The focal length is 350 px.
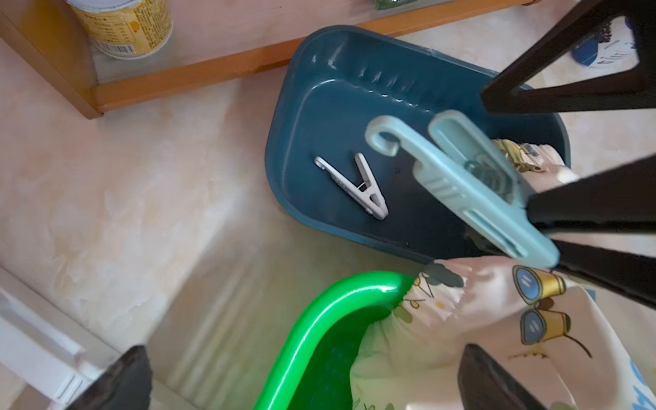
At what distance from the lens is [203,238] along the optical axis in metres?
0.29

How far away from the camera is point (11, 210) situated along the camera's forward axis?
10.47 inches

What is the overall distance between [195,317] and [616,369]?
0.841 ft

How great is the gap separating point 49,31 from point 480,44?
40.4 centimetres

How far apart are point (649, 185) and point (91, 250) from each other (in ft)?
1.07

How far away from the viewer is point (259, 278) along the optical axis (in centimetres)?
29.9

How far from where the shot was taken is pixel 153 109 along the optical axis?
303 mm

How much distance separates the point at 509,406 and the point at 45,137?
0.35 meters

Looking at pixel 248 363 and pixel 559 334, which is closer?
pixel 559 334

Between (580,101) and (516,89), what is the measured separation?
0.091ft

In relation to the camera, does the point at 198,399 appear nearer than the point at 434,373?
No

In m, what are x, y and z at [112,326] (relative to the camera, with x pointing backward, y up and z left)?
(-0.270, -0.086, 0.166)

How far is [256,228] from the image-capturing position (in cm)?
30.5

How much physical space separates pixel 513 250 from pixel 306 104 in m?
0.24

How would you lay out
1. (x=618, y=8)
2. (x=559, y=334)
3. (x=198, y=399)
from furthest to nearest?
(x=198, y=399) > (x=559, y=334) > (x=618, y=8)

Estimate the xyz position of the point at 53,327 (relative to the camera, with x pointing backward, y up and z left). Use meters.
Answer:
(-0.237, -0.077, 0.187)

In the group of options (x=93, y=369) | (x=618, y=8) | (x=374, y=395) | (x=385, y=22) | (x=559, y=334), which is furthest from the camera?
(x=385, y=22)

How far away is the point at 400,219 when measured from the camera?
0.33 metres

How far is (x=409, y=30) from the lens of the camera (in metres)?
0.35

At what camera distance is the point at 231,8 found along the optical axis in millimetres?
331

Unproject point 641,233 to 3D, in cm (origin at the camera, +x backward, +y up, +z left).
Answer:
(-9.9, -0.6, -8.2)

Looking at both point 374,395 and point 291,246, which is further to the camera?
point 291,246

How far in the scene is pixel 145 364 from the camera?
0.310 feet
